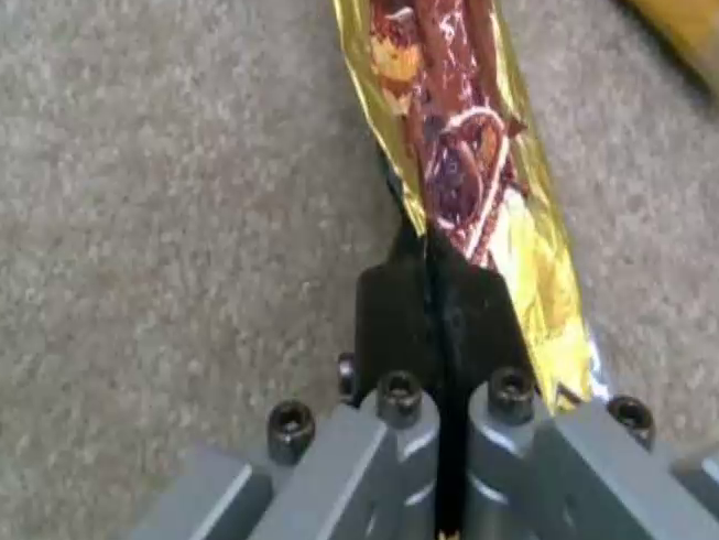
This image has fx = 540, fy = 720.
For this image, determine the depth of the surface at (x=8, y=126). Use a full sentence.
From the look of it, the surface at (x=8, y=126) is 5.2 inches from the camera.
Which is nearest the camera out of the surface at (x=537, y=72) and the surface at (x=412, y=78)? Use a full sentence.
Of the surface at (x=537, y=72) and the surface at (x=412, y=78), nearest the camera position is the surface at (x=412, y=78).
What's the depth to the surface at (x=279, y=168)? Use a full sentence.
From where the picture was taken, the surface at (x=279, y=168) is about 5.5 inches away.
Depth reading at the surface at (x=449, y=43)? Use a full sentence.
The z-distance from the camera to the surface at (x=449, y=43) is 5.6 inches.
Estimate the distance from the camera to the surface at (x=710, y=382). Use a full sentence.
From the viewpoint of this photo, the surface at (x=710, y=382) is 5.6 inches away.
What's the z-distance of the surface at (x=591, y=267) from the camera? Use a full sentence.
The z-distance from the camera to the surface at (x=591, y=267) is 5.8 inches.
